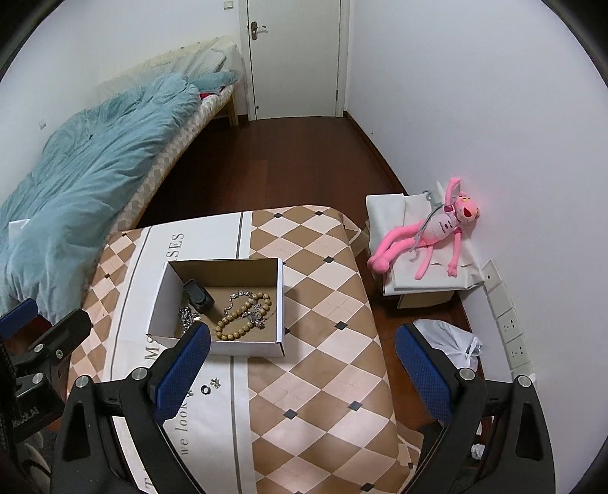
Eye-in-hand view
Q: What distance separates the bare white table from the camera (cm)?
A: Not in frame.
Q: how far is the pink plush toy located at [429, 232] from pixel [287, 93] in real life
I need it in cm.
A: 189.1
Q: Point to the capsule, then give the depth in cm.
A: Capsule not found.
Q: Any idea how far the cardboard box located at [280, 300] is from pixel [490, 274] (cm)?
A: 68.4
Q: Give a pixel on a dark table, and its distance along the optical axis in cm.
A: No dark table in view.
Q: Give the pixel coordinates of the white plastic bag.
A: [452, 342]
